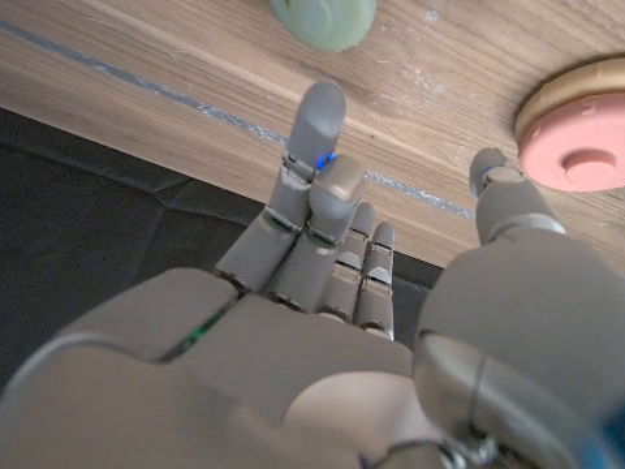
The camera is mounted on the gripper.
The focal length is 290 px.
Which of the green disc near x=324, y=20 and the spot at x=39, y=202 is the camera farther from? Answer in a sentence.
In this photo, of the green disc near x=324, y=20 and the spot at x=39, y=202, the more distant one is the spot at x=39, y=202.
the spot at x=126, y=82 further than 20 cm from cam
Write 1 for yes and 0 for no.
1
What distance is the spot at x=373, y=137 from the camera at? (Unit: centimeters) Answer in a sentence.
The spot at x=373, y=137 lies at roughly 28.1 cm from the camera.
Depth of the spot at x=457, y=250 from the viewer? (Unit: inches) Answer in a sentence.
The z-distance from the camera to the spot at x=457, y=250 is 19.3 in.
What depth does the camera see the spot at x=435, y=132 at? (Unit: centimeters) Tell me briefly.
The depth of the spot at x=435, y=132 is 24.3 cm.
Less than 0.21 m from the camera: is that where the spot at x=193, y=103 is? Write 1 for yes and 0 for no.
0
